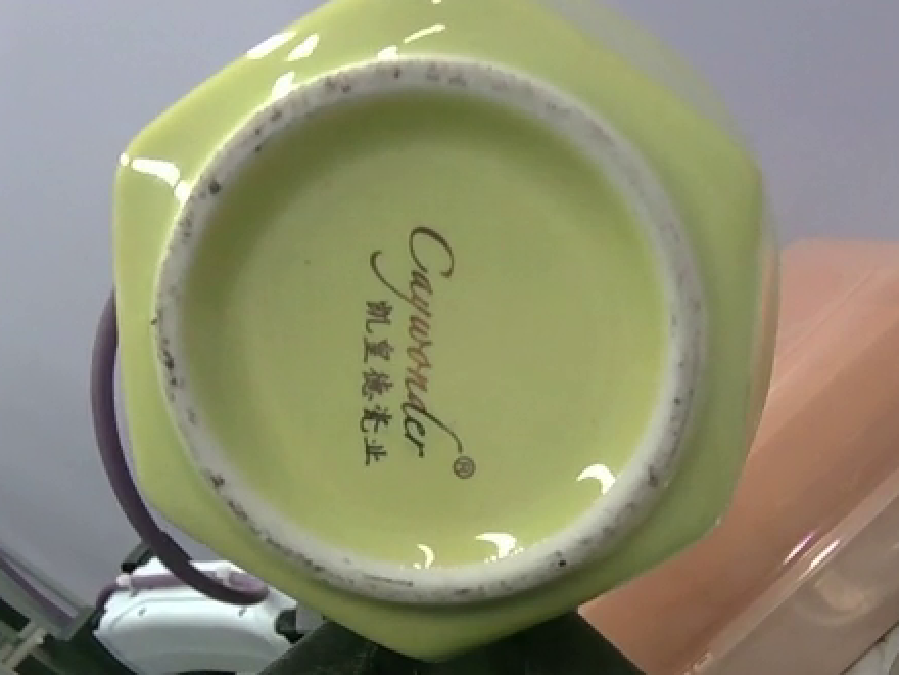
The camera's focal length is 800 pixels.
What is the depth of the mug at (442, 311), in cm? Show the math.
True size ≈ 6.6 cm
Opposite edges: (141, 488), (736, 140)
Size in pixels = sqrt((736 - 141)^2 + (488 - 140)^2) = 689 px
Distance = focal length * true size / size in pixels = 800 * 6.6 / 689 = 7.7 cm
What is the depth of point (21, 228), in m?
0.66
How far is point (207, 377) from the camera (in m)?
0.07
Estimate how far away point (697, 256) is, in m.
0.07
